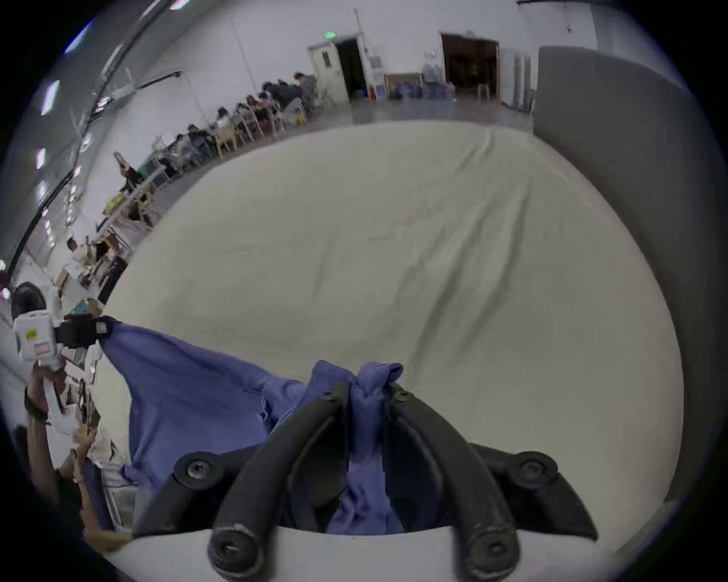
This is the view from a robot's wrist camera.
1. What distance is the spot at <462, 307> from the camera at? (Unit: metres)
0.261
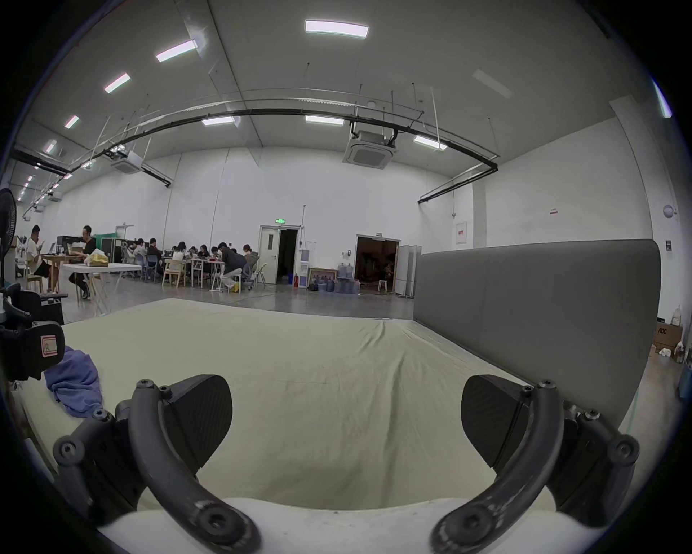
2. What distance is the spot at <410, 137> from the camera at? (Unit: metres)
5.459
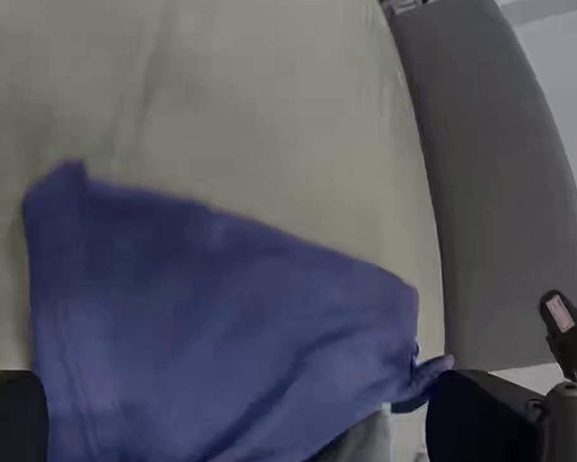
3. What distance is the spot at <420, 9> from the camera at? (Unit: metres)
1.303
